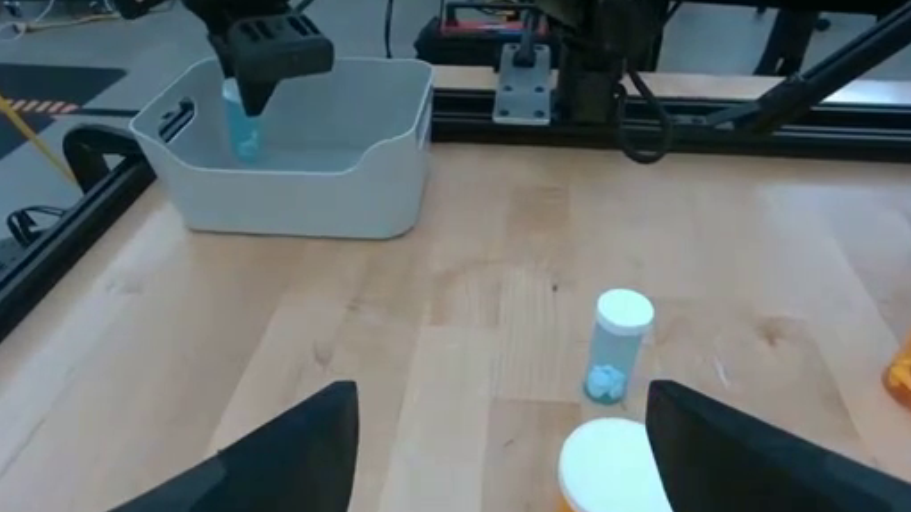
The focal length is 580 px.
> what in-plane offset gets the end effector aligned with the white cap seen at (x=610, y=473) in the wrist cam view
4 cm right, 7 cm down.
> How far past the fingertips, in the pointing direction, is the pale blue bottle seen at (x=624, y=311)?
Roughly 16 cm.
> Side of the pale blue bottle seen at (x=624, y=311) with respect to the end effector: left or right?
Right.
> How far past the fingertips, in the pointing direction, is the white cap seen at (x=610, y=473)?
Roughly 8 cm.
